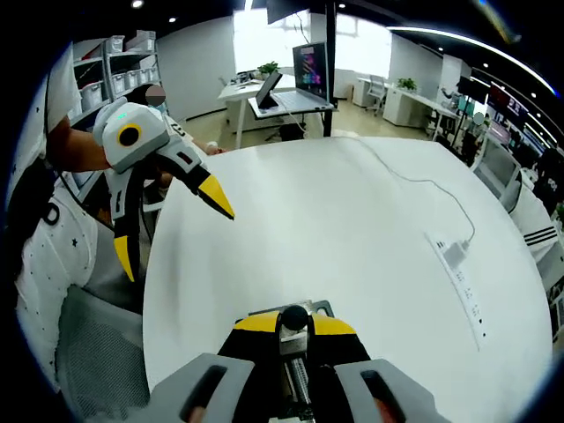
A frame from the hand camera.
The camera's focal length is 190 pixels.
[request] When you look at this photo, can you tell me which of the two, the point at x=287, y=256 or the point at x=241, y=159, is positioned farther away from the camera that took it? Answer in a sentence.
[reply] Seen from the camera, of the point at x=287, y=256 and the point at x=241, y=159 the further one is the point at x=241, y=159.
[request] The point at x=313, y=291 or the point at x=234, y=172: which one is nearer the camera? Answer in a sentence.
[reply] In the comparison between the point at x=313, y=291 and the point at x=234, y=172, the closer to the camera is the point at x=313, y=291.
[request] How far back from the lens is the point at x=236, y=191 (mm)? Roughly is fine. Answer in a sentence.
[reply] Relative to the camera, the point at x=236, y=191 sits at a depth of 415 mm.
[request] I need the actual distance from the point at x=236, y=191 to the point at x=252, y=301, not the on-screen one. (in mm) Roughly is fine. Answer in a sentence.
[reply] A straight line from the point at x=236, y=191 to the point at x=252, y=301 would be 258 mm long.
[request] What's the as-the-crow-flies distance from the point at x=313, y=291 to the point at x=287, y=256 (mm)? Roughly is fine. Answer in a sentence.
[reply] The distance from the point at x=313, y=291 to the point at x=287, y=256 is 72 mm.
[request] What's the z-distance of the point at x=252, y=301 from the camera (mm)? Roughly is fine. Answer in a sentence.
[reply] The point at x=252, y=301 has a depth from the camera of 255 mm.
[request] How far does the camera sit from the point at x=376, y=335 (mm)? Roughly is fine. Answer in a sentence.
[reply] Measured from the camera, the point at x=376, y=335 is 215 mm away.
